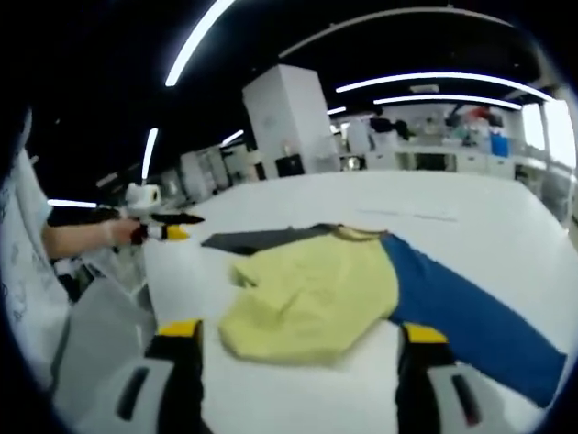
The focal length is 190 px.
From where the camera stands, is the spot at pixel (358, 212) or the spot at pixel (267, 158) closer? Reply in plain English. Between the spot at pixel (358, 212) and the spot at pixel (267, 158), the lens is nearest to the spot at pixel (358, 212).
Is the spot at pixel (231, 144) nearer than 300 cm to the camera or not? no
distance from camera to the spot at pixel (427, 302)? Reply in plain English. Seen from the camera, the spot at pixel (427, 302) lies at a depth of 18.8 cm.
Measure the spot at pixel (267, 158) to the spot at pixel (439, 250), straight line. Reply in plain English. The spot at pixel (267, 158) and the spot at pixel (439, 250) sit about 329.7 cm from each other.
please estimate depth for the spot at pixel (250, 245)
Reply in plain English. Along the camera's viewing axis, the spot at pixel (250, 245) is 50.9 cm out.
